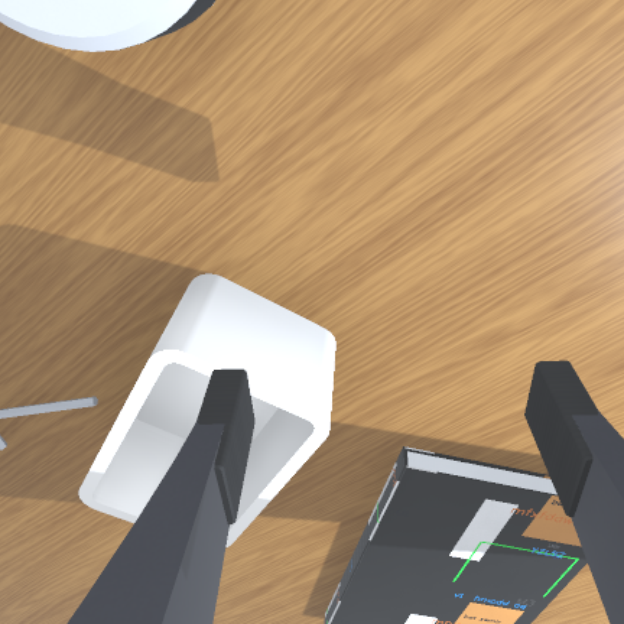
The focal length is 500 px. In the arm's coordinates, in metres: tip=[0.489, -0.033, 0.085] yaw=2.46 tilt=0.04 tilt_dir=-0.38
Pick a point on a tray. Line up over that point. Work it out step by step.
Tray: at (205, 344)
Spot straight below the gripper: (381, 251)
Offset right in the image ≈ -0.063 m
Offset up in the image ≈ -0.014 m
Image right, in the arm's axes = (cos(yaw), sin(yaw)) = (cos(2.46), sin(2.46)) = (-0.777, 0.630)
Image up, in the arm's axes = (-sin(yaw), cos(yaw)) = (-0.630, -0.777)
Move = offset right * image right + offset up * image up = -0.063 * (-0.777, 0.630) + (-0.014) * (-0.630, -0.777) = (0.058, -0.029) m
Goal = tip + move = (0.489, -0.033) + (0.058, -0.029) = (0.547, -0.062) m
Distance to move = sqrt(0.058^2 + (-0.029)^2) = 0.065 m
Already lined up (within 0.02 m)? 0.065 >= 0.02, so no
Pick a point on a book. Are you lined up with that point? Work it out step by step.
Book: at (458, 546)
Spot straight below the gripper: (381, 251)
Offset right in the image ≈ 0.045 m
Offset up in the image ≈ -0.186 m
Image right, in the arm's axes = (cos(yaw), sin(yaw)) = (cos(2.46), sin(2.46)) = (-0.777, 0.630)
Image up, in the arm's axes = (-sin(yaw), cos(yaw)) = (-0.630, -0.777)
Move = offset right * image right + offset up * image up = 0.045 * (-0.777, 0.630) + (-0.186) * (-0.630, -0.777) = (0.082, 0.173) m
Goal = tip + move = (0.489, -0.033) + (0.082, 0.173) = (0.571, 0.140) m
Distance to move = sqrt(0.082^2 + 0.173^2) = 0.191 m
Lined up (within 0.02 m)? 0.191 >= 0.02, so no
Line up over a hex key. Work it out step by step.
Hex key: at (23, 410)
Spot straight below the gripper: (381, 251)
Offset right in the image ≈ -0.179 m
Offset up in the image ≈ -0.087 m
Image right, in the arm's axes = (cos(yaw), sin(yaw)) = (cos(2.46), sin(2.46)) = (-0.777, 0.630)
Image up, in the arm's axes = (-sin(yaw), cos(yaw)) = (-0.630, -0.777)
Move = offset right * image right + offset up * image up = -0.179 * (-0.777, 0.630) + (-0.087) * (-0.630, -0.777) = (0.194, -0.045) m
Goal = tip + move = (0.489, -0.033) + (0.194, -0.045) = (0.683, -0.078) m
Distance to move = sqrt(0.194^2 + (-0.045)^2) = 0.199 m
Already lined up (within 0.02 m)? 0.199 >= 0.02, so no
